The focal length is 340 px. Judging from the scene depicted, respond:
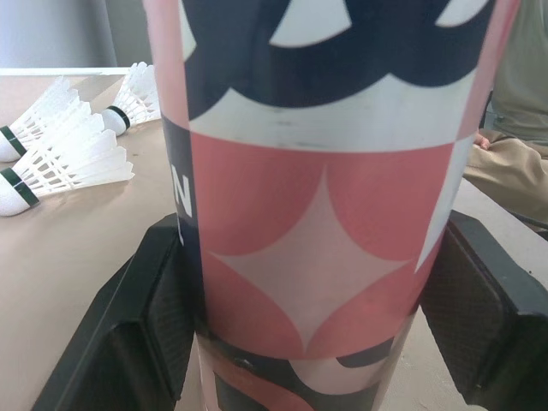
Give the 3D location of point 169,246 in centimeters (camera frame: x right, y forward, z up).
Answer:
(-2.1, 6.8, -0.9)

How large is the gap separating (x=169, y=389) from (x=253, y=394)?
1.7 cm

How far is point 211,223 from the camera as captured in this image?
0.06 m

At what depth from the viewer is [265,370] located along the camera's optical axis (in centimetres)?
6.4

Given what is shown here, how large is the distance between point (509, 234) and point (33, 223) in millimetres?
272

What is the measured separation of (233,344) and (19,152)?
277 mm

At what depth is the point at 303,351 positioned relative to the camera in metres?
0.06

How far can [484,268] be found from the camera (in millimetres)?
61

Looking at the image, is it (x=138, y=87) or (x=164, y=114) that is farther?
(x=138, y=87)

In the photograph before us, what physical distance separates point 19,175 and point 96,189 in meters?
0.04

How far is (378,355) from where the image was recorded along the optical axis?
0.07 meters

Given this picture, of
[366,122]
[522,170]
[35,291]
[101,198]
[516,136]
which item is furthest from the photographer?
[516,136]

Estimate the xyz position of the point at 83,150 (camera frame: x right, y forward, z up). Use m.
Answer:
(-0.119, 0.206, 0.032)

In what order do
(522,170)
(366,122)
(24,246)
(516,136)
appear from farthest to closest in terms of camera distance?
1. (516,136)
2. (522,170)
3. (24,246)
4. (366,122)

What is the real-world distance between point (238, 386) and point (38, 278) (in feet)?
0.42

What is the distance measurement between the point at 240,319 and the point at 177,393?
22 mm

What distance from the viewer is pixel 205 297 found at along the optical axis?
6.5 cm

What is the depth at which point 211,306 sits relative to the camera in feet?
0.21

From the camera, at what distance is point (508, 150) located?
769 millimetres

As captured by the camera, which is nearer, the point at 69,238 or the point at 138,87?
the point at 69,238

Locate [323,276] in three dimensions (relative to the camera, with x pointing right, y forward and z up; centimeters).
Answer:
(0.8, 5.5, -1.2)

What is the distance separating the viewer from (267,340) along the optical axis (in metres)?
0.06

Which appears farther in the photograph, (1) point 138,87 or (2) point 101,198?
(1) point 138,87
